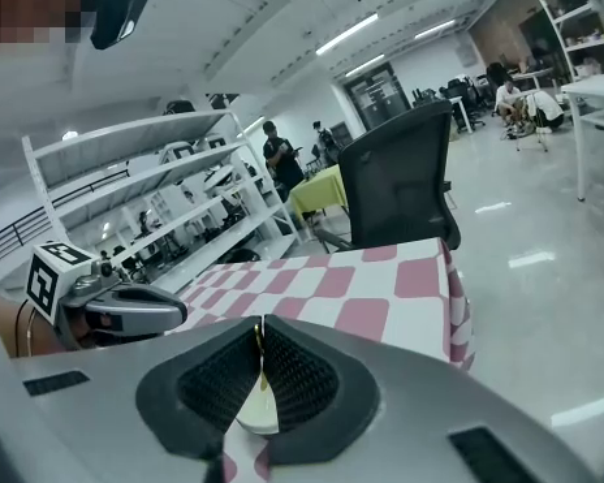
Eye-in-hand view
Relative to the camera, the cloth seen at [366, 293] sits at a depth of 32 centimeters.
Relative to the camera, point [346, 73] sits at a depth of 413 centimeters.
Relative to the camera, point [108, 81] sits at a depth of 108 centimeters.
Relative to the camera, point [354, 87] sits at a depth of 449 centimeters.
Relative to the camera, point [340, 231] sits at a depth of 244 centimeters.
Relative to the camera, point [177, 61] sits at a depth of 160 centimeters.
